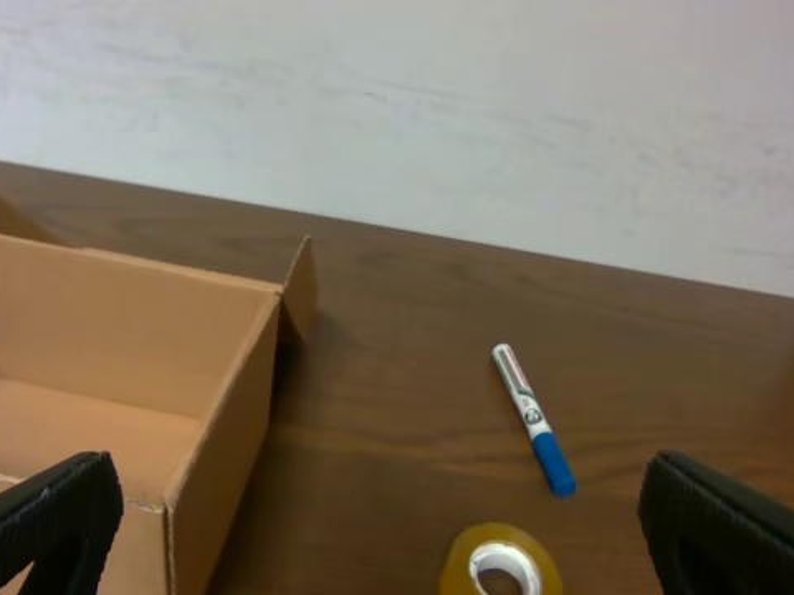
Which direction, right or left, do you sweep the blue marker near [545, 443] to get it farther from the gripper, as the camera sees it? Format: JSON
Answer:
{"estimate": "right"}
Treating the image as a 2D array with row 0 at the bottom, is the tape roll near [493, 546] in a higher-numbered row than the blue marker near [545, 443]? Format: JSON
Answer:
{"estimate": "no"}
Would turning the camera right reduce the error in centring the blue marker near [545, 443]? Format: JSON
Answer:
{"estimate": "yes"}
